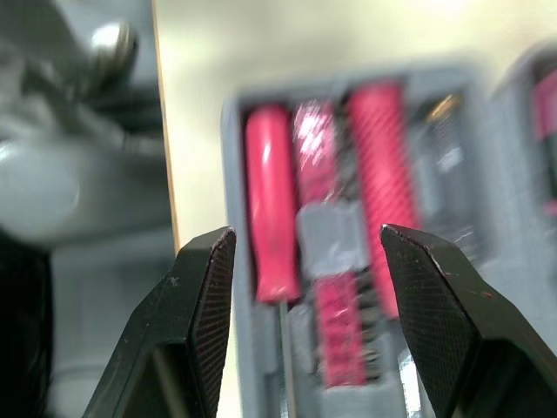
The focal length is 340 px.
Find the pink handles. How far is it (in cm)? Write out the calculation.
Position in the image: (271, 200)
Opposite edges: (268, 105), (276, 300)
Span in pixels = sqrt((276 - 268)**2 + (300 - 105)**2) = 195 px
Actual span ~ 9.2 cm
Distance from the camera = focal length * actual span / span in pixels = 340 * 9.2 / 195 = 16.0 cm
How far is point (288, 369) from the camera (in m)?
0.15
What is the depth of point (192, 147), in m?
0.19
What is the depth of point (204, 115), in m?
0.19
